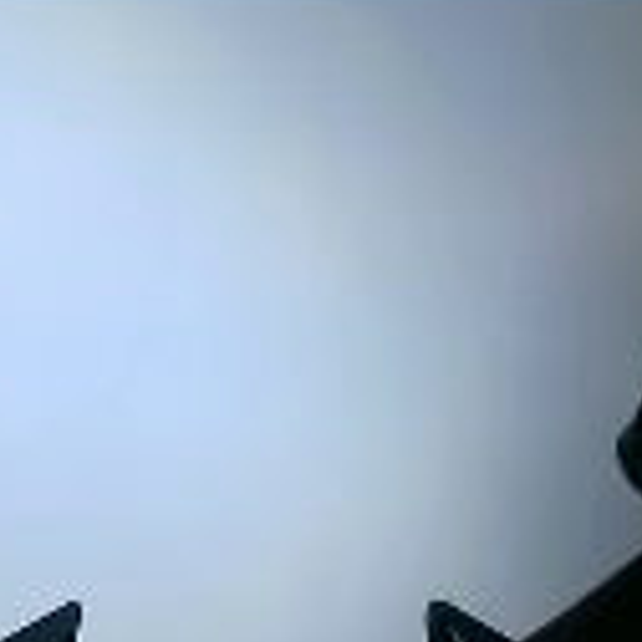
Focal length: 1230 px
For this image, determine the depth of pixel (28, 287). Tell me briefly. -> About 0.316 metres from the camera.
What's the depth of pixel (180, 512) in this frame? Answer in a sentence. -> Pixel (180, 512) sits about 0.324 metres away.
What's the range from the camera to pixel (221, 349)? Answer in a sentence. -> I'd estimate 0.328 metres.
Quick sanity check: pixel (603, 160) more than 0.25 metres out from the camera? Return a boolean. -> True
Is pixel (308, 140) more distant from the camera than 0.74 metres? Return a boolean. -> False
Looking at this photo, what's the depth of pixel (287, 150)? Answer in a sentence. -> It's 0.335 metres away.
